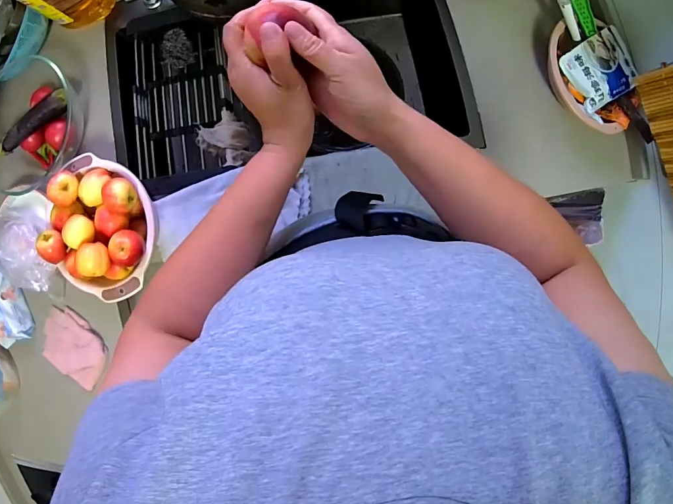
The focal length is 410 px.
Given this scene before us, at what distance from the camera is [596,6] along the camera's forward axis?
0.586m

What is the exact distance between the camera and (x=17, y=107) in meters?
0.623

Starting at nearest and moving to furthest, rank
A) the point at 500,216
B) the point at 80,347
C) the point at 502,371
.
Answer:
the point at 502,371 → the point at 500,216 → the point at 80,347

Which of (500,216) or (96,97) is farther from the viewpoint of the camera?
(96,97)

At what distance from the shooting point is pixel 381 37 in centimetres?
83.7

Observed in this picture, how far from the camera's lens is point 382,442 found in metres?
0.181

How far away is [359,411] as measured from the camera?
0.626 ft

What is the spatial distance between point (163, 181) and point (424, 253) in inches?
24.10

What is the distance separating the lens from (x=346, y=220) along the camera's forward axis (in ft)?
1.275

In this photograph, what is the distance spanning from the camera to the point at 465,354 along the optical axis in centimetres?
20.5

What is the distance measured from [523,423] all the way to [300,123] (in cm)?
29.1

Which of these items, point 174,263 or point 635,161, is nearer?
point 174,263

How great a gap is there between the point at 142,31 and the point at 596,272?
2.786 feet

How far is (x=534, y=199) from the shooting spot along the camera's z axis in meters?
0.336

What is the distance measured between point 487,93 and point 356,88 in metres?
0.462

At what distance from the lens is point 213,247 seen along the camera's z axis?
1.148 ft

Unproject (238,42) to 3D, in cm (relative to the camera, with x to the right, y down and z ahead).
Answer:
(-8.3, -18.7, 31.8)

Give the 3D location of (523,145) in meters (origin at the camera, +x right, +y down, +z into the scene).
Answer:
(0.366, -0.193, 0.698)

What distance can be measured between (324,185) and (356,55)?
361mm

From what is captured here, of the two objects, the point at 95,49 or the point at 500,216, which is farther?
the point at 95,49

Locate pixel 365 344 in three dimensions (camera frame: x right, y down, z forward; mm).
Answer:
(16, 50, 216)

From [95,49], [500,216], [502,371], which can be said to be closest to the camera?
[502,371]

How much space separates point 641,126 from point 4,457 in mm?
1642
